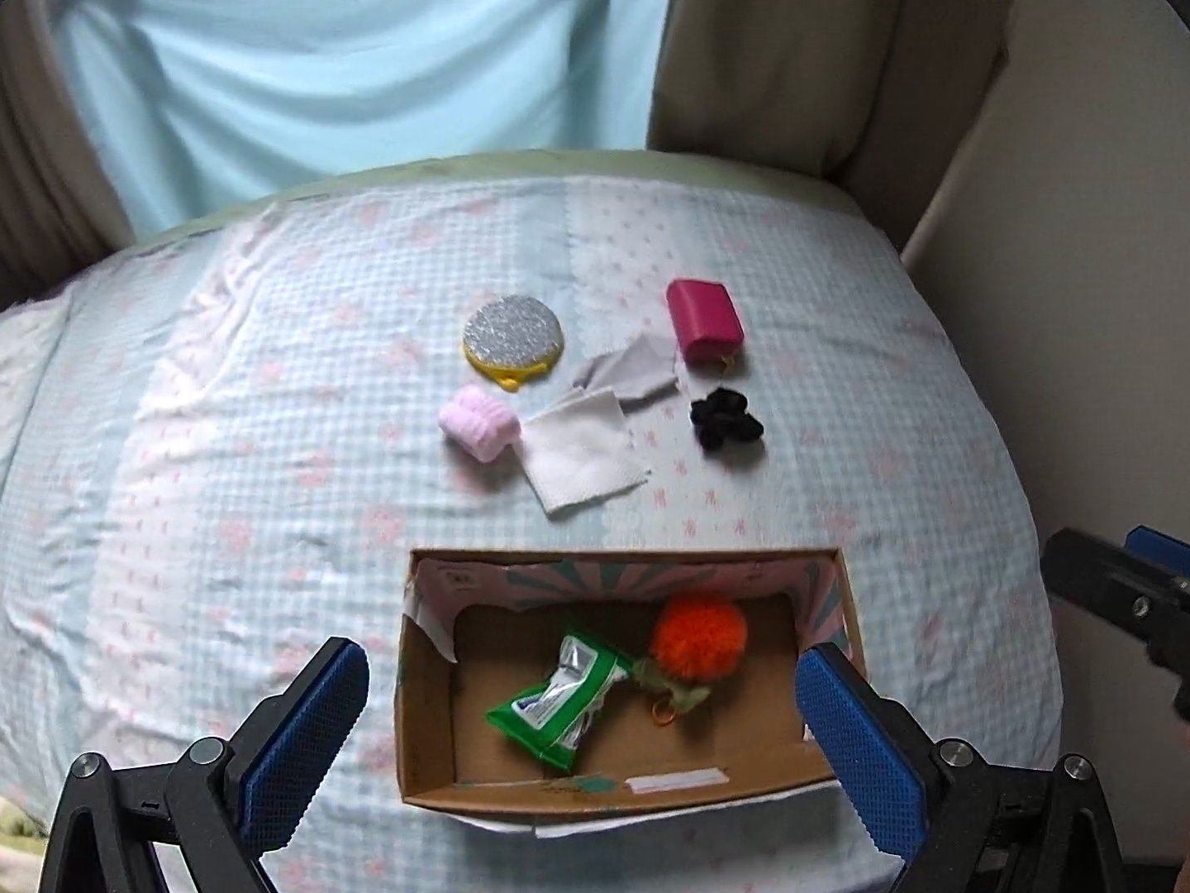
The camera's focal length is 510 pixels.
Question: What gripper opening do I need for the black scrunchie?
Answer: 0.053 meters.

Question: So which is further, the pink fuzzy roll near (475, 420) or the orange ball?
Answer: The pink fuzzy roll.

